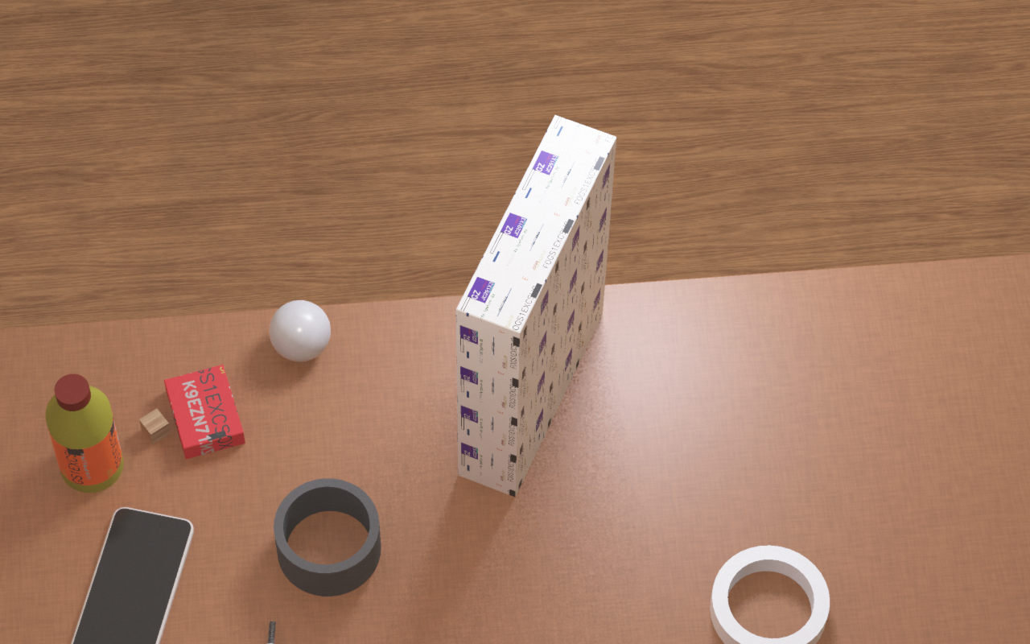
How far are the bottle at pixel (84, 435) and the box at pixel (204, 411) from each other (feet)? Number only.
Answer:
0.5
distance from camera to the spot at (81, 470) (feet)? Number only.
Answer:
7.9
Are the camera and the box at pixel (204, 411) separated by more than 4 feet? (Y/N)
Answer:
Y
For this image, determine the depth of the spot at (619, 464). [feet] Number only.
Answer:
8.1
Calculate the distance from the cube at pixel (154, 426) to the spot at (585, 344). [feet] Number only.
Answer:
1.3
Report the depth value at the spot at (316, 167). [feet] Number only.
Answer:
12.0
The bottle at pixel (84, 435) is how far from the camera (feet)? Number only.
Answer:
7.7
